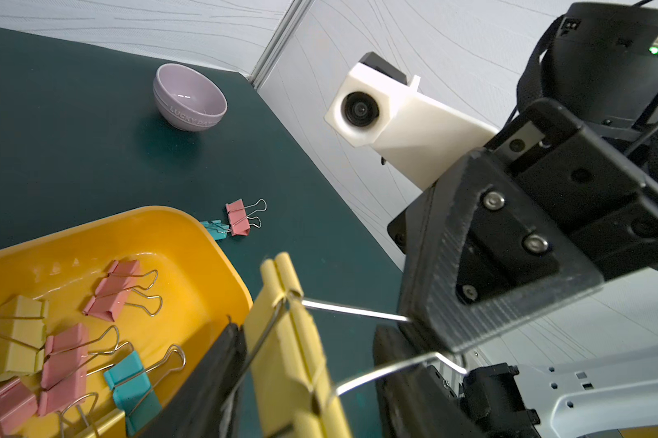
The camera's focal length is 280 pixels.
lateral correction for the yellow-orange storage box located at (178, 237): left
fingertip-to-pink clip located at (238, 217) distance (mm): 337
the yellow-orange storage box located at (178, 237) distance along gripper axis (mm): 179
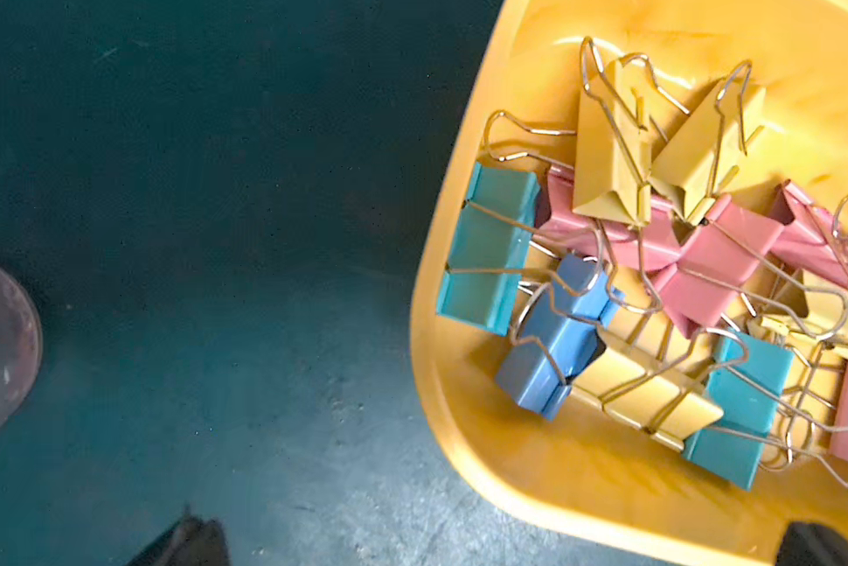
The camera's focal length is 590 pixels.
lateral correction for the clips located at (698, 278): right
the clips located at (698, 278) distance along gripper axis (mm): 124
